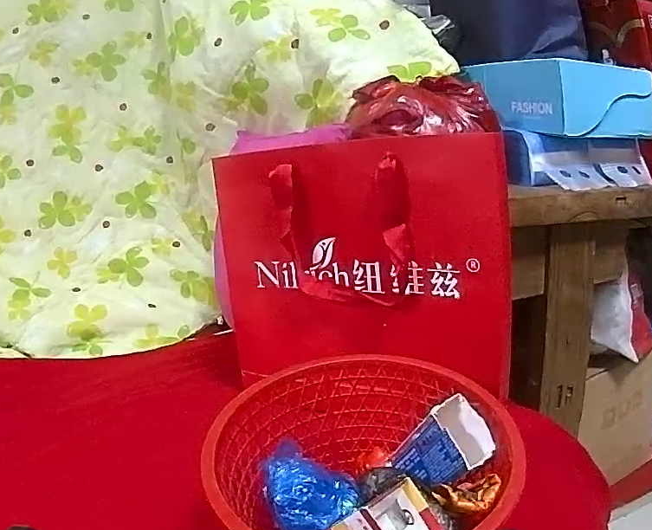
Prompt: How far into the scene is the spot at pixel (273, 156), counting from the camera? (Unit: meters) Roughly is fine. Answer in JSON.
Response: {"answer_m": 0.61}

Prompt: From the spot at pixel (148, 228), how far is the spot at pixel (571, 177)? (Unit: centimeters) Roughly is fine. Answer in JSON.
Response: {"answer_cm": 94}

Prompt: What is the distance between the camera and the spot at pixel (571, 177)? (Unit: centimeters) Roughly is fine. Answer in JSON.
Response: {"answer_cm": 71}

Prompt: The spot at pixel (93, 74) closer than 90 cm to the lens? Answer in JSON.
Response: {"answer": false}

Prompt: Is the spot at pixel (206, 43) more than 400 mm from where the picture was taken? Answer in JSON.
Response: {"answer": true}

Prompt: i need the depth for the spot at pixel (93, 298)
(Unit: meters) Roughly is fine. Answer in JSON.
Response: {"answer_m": 1.14}

